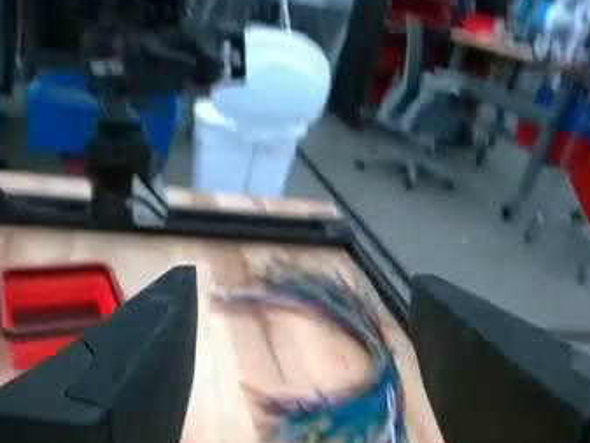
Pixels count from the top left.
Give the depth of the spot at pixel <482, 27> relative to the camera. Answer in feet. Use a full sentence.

Seen from the camera, the spot at pixel <482, 27> lies at a depth of 13.8 feet.

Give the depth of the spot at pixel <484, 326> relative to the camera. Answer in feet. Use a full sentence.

Seen from the camera, the spot at pixel <484, 326> lies at a depth of 0.3 feet.

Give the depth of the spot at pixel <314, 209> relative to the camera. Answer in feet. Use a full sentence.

Seen from the camera, the spot at pixel <314, 209> lies at a depth of 3.4 feet.

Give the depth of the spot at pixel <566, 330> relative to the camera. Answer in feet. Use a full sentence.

Seen from the camera, the spot at pixel <566, 330> lies at a depth of 8.2 feet.

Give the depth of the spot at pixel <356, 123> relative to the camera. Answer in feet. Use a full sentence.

Seen from the camera, the spot at pixel <356, 123> lies at a depth of 16.4 feet.

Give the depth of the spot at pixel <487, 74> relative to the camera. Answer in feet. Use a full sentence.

Seen from the camera, the spot at pixel <487, 74> lies at a depth of 14.1 feet.

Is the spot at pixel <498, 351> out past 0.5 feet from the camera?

No.

